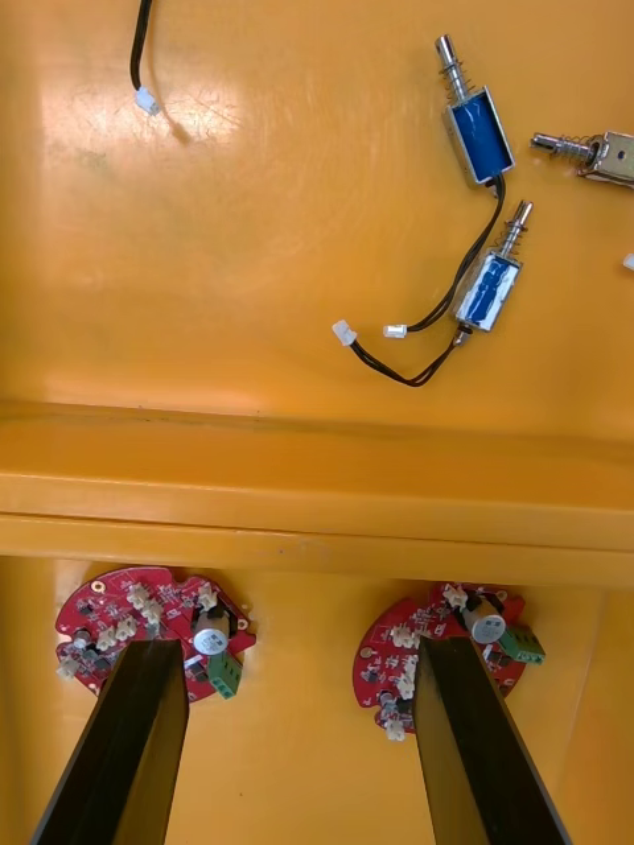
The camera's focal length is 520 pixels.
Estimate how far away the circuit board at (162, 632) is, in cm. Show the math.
Actual size: about 9.5 cm
Edges: (55, 624), (256, 640)
Apparent size = sqrt((256 - 55)^2 + (640 - 624)^2) = 202 px
Depth = focal length * actual size / apparent size = 520 * 9.5 / 202 = 24.5 cm
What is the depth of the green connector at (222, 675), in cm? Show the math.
Actual size: about 1.5 cm
Edges: (213, 685), (236, 662)
Apparent size = sqrt((236 - 213)^2 + (685 - 662)^2) = 33 px
Depth = focal length * actual size / apparent size = 520 * 1.5 / 33 = 23.6 cm
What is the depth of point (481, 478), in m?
0.190
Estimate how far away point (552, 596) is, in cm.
25.4
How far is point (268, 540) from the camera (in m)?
0.177
